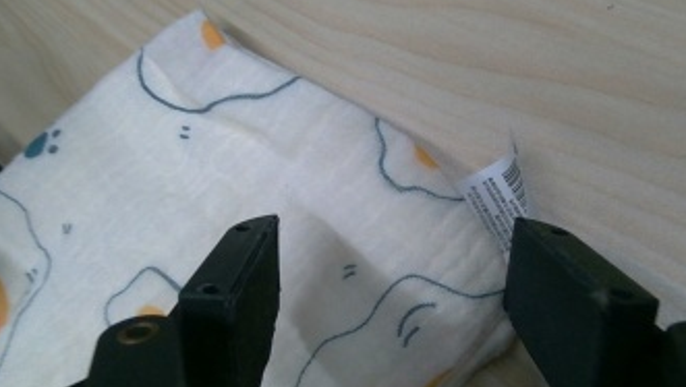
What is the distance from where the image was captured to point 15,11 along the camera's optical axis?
0.224 meters

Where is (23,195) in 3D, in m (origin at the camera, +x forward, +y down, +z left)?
(0.150, 0.001, 0.105)

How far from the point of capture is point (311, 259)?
0.356 ft

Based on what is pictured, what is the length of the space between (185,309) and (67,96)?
0.167 m

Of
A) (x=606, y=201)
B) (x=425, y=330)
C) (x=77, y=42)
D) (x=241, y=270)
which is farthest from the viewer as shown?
(x=77, y=42)

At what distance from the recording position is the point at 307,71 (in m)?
0.163

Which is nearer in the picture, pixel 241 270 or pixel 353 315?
pixel 241 270

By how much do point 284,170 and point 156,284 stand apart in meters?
0.047

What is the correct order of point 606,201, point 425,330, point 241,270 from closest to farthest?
1. point 241,270
2. point 425,330
3. point 606,201

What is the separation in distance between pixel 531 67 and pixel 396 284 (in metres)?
0.086

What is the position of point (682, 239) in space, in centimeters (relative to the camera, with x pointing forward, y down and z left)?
(11.0, 1.1, -8.5)

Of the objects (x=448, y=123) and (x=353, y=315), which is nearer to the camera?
(x=353, y=315)

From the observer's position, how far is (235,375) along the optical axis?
2.58 inches

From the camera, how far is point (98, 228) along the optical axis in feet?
0.452

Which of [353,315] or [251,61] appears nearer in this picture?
[353,315]

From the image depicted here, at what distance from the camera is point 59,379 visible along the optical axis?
119mm

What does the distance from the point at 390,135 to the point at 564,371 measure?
6.5cm

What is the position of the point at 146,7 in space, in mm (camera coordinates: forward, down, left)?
(199, -81, 85)

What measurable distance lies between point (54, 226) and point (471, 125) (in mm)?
136

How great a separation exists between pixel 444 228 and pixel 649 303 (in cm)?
4.5

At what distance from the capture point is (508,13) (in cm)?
15.0

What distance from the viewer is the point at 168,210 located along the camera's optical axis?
0.130 meters

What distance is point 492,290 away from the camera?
0.086m
